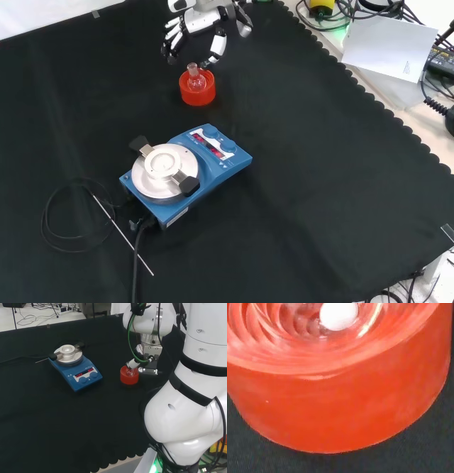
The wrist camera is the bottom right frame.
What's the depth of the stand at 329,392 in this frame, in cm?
15.1cm
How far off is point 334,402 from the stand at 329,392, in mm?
6mm
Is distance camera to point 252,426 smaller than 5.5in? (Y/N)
N
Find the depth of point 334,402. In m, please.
0.156m
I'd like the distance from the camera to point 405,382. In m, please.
0.162m
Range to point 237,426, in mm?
195mm
